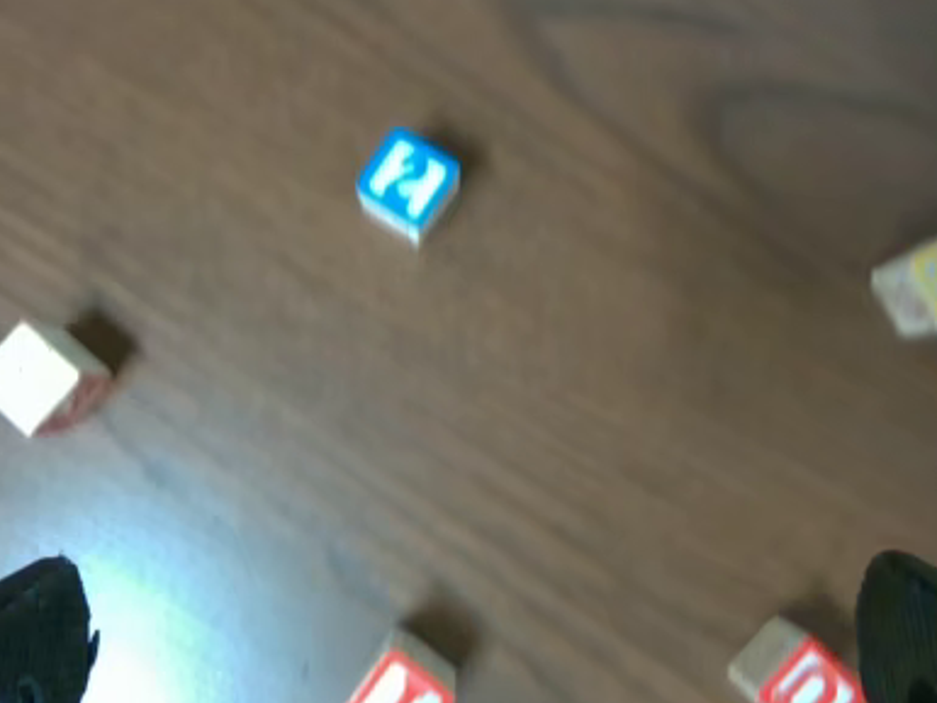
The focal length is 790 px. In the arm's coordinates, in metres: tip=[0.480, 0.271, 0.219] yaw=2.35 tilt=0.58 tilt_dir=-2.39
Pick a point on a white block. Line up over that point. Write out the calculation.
White block: pixel (42, 378)
Where the gripper would land: (453, 500)
Error right in the picture ≈ -0.151 m
Error up in the picture ≈ 0.045 m
Picture right, in the arm's axes = (cos(yaw), sin(yaw)) = (cos(2.35), sin(2.35)) = (-0.703, 0.711)
Picture up, in the arm's axes = (-sin(yaw), cos(yaw)) = (-0.711, -0.703)
Move = error right · picture right + error up · picture up = -0.151 · (-0.703, 0.711) + 0.045 · (-0.711, -0.703) = (0.074, -0.139) m
New position = tip + move = (0.480, 0.271) + (0.074, -0.139) = (0.554, 0.132) m
Distance to move = √(0.074² + (-0.139)²) = 0.157 m
Lined up already (within 0.02 m)? 0.157 ≥ 0.02, so no
